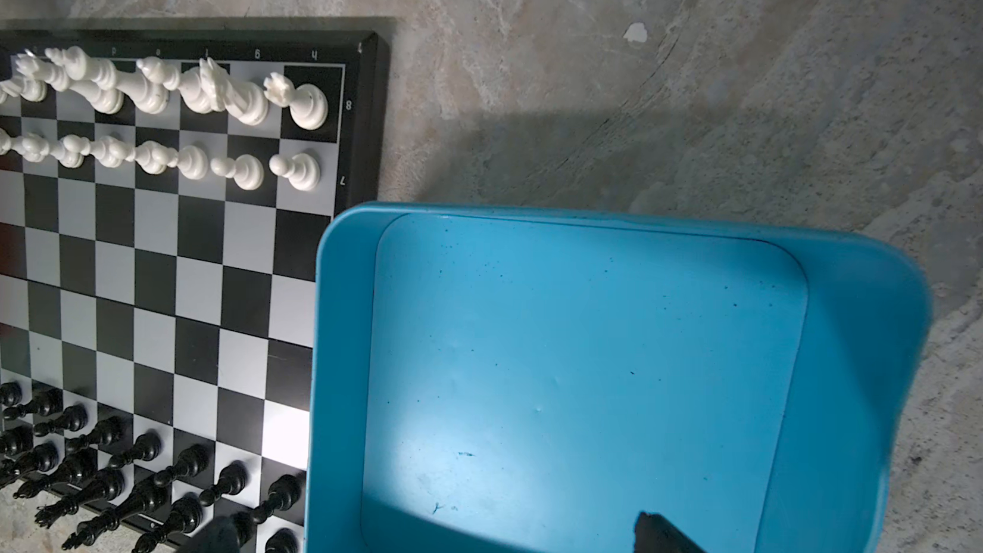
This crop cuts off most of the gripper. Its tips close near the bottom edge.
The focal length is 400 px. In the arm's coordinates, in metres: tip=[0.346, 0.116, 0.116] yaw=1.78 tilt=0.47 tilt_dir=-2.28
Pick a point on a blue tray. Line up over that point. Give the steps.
Blue tray: pixel (570, 369)
Where the gripper would land: (493, 396)
Error right in the picture ≈ 0.035 m
Error up in the picture ≈ 0.015 m
Picture right, in the arm's axes = (cos(yaw), sin(yaw)) = (cos(1.78), sin(1.78)) = (-0.208, 0.978)
Picture up, in the arm's axes = (-sin(yaw), cos(yaw)) = (-0.978, -0.208)
Move = error right * picture right + error up * picture up = 0.035 * (-0.208, 0.978) + 0.015 * (-0.978, -0.208) = (-0.022, 0.031) m
New position = tip + move = (0.346, 0.116) + (-0.022, 0.031) = (0.324, 0.147) m
Length of the move = sqrt((-0.022)^2 + 0.031^2) = 0.038 m
Lined up to begin with (within 0.02 m)? 0.038 >= 0.02, so no
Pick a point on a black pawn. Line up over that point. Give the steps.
Black pawn: pixel (6, 394)
Where the gripper would land: (493, 396)
Error right in the picture ≈ -0.329 m
Error up in the picture ≈ -0.021 m
Picture right, in the arm's axes = (cos(yaw), sin(yaw)) = (cos(1.78), sin(1.78)) = (-0.208, 0.978)
Picture up, in the arm's axes = (-sin(yaw), cos(yaw)) = (-0.978, -0.208)
Move = error right * picture right + error up * picture up = -0.329 * (-0.208, 0.978) + (-0.021) * (-0.978, -0.208) = (0.089, -0.317) m
New position = tip + move = (0.346, 0.116) + (0.089, -0.317) = (0.435, -0.201) m
Length of the move = sqrt(0.089^2 + (-0.317)^2) = 0.329 m
Lined up to begin with (within 0.02 m)? 0.329 >= 0.02, so no
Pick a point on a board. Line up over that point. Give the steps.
Board: pixel (153, 275)
Where the gripper would land: (493, 396)
Error right in the picture ≈ -0.195 m
Error up in the picture ≈ 0.055 m
Picture right, in the arm's axes = (cos(yaw), sin(yaw)) = (cos(1.78), sin(1.78)) = (-0.208, 0.978)
Picture up, in the arm's axes = (-sin(yaw), cos(yaw)) = (-0.978, -0.208)
Move = error right * picture right + error up * picture up = -0.195 * (-0.208, 0.978) + 0.055 * (-0.978, -0.208) = (-0.013, -0.202) m
New position = tip + move = (0.346, 0.116) + (-0.013, -0.202) = (0.333, -0.086) m
Length of the move = sqrt((-0.013)^2 + (-0.202)^2) = 0.202 m
Lined up to begin with (within 0.02 m)? 0.202 >= 0.02, so no
